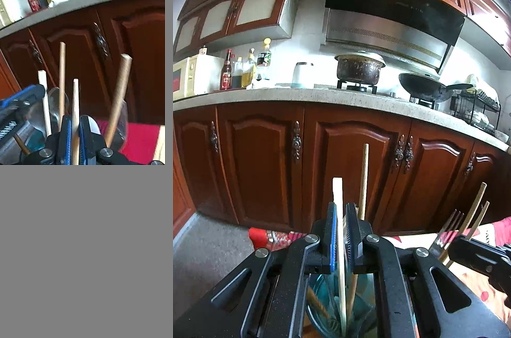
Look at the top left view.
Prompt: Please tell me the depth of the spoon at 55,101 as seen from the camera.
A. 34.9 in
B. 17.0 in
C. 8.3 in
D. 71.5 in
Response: C. 8.3 in

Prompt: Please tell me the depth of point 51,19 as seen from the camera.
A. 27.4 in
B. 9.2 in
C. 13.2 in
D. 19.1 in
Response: A. 27.4 in

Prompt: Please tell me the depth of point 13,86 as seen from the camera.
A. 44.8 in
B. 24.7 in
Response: A. 44.8 in

